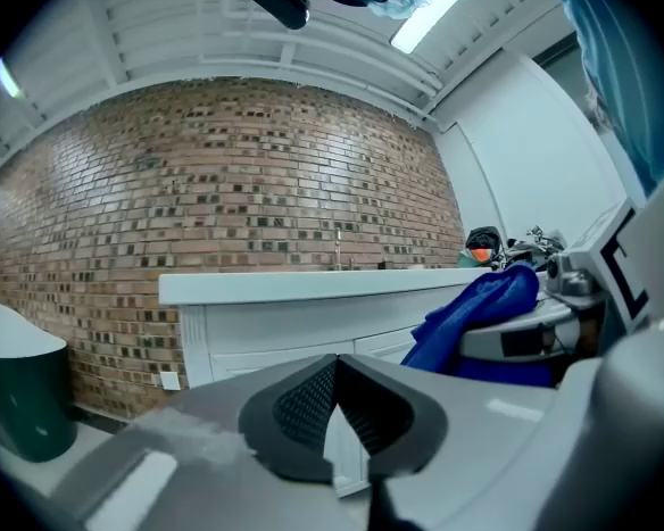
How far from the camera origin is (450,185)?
1413mm

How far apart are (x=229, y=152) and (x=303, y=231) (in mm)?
623

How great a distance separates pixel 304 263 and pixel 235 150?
2.455 ft

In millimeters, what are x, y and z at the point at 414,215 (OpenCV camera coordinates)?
(591, -360, 1135)

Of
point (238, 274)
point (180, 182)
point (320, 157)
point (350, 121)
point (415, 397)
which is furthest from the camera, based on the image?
point (350, 121)

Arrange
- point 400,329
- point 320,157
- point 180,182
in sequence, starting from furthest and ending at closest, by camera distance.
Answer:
point 320,157, point 180,182, point 400,329

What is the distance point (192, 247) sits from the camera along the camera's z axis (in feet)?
2.13

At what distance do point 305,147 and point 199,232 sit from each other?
77.1 centimetres

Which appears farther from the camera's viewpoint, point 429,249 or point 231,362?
point 429,249

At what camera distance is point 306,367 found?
0.08m

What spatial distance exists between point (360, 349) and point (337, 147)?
1.17 m

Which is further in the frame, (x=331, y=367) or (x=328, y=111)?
(x=328, y=111)

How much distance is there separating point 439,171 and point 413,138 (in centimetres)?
40.9

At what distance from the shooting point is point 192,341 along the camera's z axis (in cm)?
24.6

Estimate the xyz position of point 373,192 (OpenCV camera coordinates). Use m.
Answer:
(0.266, -0.468, 1.035)

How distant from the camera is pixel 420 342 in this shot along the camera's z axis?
0.12 metres

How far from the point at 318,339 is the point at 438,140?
224.1 cm

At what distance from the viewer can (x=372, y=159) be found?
108.9 centimetres

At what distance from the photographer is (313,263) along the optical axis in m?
0.83

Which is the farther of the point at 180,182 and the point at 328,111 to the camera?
the point at 328,111

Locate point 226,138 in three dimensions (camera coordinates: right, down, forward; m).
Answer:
(-0.609, -0.742, 0.768)

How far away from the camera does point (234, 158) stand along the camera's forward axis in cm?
77.0

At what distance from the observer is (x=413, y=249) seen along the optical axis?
107.7 cm
